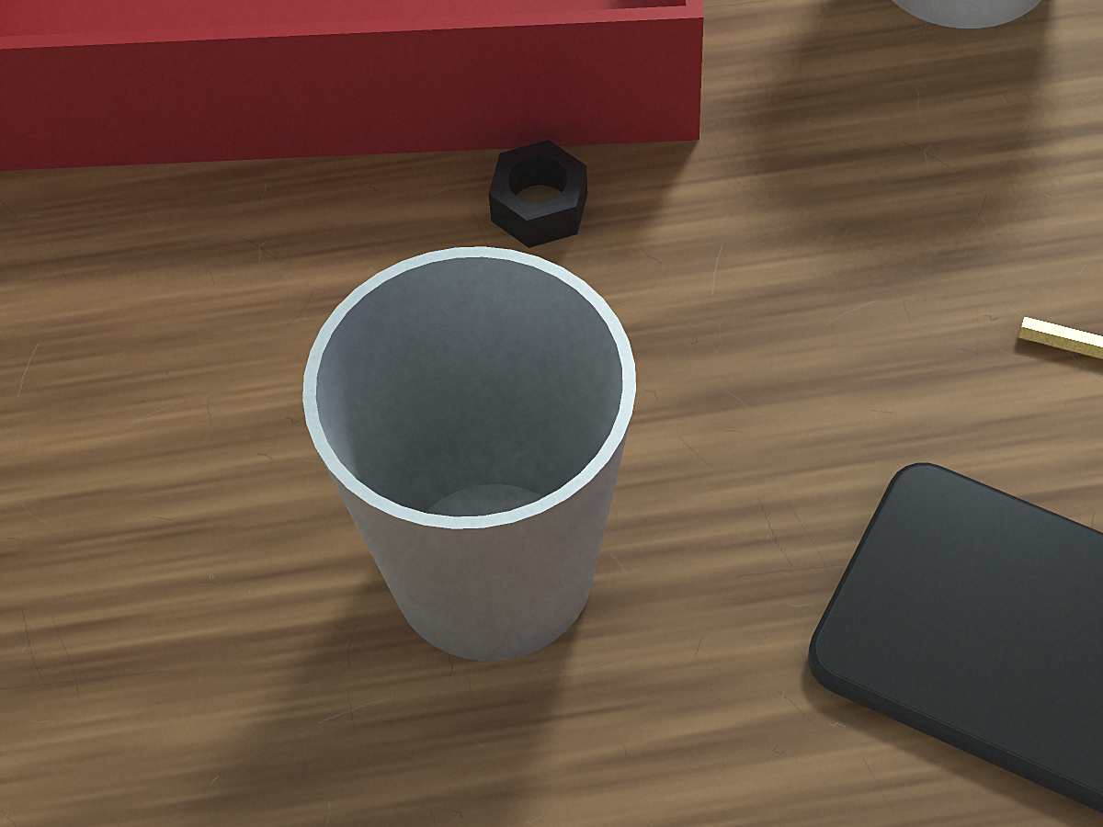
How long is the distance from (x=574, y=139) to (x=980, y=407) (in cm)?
14.5

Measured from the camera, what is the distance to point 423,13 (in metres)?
0.674

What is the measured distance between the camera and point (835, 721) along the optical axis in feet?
1.801

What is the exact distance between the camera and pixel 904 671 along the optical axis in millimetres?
547

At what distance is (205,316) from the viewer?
62.1 centimetres

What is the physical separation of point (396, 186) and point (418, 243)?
0.022 m

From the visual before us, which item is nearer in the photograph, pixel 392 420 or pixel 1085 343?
pixel 392 420

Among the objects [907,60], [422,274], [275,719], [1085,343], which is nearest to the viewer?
[422,274]

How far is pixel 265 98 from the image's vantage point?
0.626 m

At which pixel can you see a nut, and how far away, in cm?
[538, 172], 63.6 cm

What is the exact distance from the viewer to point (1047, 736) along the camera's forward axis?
1.759 ft

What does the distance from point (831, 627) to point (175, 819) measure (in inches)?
6.75

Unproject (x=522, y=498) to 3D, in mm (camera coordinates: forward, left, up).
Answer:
(581, 8, -23)

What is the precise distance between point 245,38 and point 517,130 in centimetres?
8.6

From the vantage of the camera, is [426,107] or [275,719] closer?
[275,719]

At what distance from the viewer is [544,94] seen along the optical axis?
2.060 feet

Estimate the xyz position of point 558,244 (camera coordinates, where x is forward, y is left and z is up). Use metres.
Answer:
(0.629, -0.002, 0.049)

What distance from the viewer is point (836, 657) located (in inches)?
21.62
